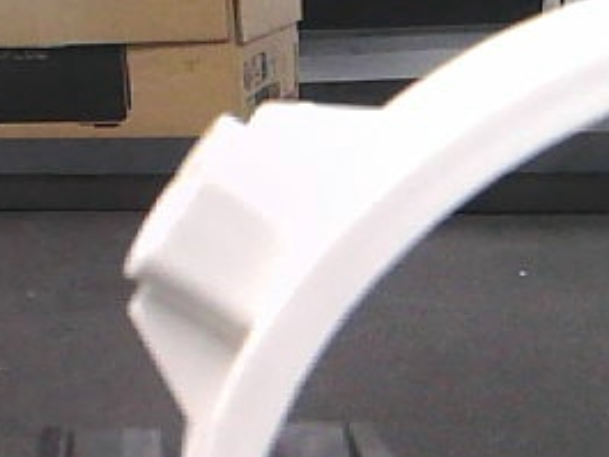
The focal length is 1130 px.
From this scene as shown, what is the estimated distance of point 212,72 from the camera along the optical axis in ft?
3.355

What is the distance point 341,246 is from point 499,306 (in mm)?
784

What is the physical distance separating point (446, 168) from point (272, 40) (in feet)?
3.321

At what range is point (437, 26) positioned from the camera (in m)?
1.577

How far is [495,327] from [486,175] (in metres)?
0.755

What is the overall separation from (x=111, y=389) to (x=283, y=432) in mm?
700

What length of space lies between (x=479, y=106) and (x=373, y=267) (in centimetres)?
1.4

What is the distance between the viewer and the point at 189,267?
3.62 inches

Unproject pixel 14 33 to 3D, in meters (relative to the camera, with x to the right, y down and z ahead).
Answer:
(-0.270, -0.182, 1.038)

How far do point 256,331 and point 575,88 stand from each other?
0.029 meters

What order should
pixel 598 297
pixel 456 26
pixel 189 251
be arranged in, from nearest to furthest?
pixel 189 251
pixel 598 297
pixel 456 26

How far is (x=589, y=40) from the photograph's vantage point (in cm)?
8.5

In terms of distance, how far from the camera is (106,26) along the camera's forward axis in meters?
1.019

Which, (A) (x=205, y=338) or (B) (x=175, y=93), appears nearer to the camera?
(A) (x=205, y=338)

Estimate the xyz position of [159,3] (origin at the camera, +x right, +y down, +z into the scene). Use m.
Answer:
(-0.130, -0.201, 1.003)

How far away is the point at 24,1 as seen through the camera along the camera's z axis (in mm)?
1026

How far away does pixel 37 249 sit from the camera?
1009mm

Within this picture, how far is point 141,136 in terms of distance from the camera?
1.032m

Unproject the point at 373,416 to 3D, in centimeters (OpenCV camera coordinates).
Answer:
(4.3, 12.0, 73.6)

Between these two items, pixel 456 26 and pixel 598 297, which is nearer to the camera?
pixel 598 297

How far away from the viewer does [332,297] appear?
8.5cm

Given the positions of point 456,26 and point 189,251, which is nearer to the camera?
point 189,251

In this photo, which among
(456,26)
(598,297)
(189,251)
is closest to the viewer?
(189,251)
